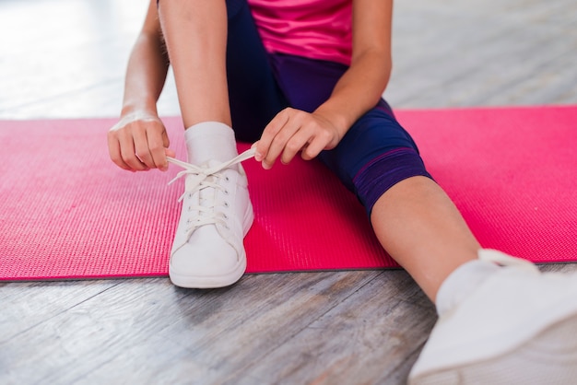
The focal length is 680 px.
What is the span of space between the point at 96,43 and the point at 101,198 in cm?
150

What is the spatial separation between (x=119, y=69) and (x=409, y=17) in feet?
4.63

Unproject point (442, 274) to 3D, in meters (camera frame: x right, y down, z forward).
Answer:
(0.18, 0.09, 0.78)

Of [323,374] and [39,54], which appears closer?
[323,374]

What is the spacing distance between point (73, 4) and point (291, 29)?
7.59ft

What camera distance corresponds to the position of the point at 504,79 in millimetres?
1988

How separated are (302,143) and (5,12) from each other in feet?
8.62

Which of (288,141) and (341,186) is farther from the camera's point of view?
(341,186)

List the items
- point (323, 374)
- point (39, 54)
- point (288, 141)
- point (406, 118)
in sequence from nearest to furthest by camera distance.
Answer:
point (323, 374), point (288, 141), point (406, 118), point (39, 54)

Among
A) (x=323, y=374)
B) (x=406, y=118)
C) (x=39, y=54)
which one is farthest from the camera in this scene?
(x=39, y=54)

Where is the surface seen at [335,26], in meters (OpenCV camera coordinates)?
(0.09, -0.32, 1.32)

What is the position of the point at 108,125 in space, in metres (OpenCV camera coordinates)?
(-0.42, -0.16, 1.59)

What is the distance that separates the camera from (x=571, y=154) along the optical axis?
1.36m

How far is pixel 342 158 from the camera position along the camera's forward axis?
106 cm

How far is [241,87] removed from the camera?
1.26m

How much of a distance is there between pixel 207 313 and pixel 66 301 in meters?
0.20

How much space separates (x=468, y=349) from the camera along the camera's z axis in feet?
2.14

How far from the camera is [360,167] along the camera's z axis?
101cm

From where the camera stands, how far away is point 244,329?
849 mm

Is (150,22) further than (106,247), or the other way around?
(150,22)

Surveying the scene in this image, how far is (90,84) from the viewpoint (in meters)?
2.03

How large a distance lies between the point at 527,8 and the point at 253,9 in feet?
7.07

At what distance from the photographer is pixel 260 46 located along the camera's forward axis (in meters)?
1.25
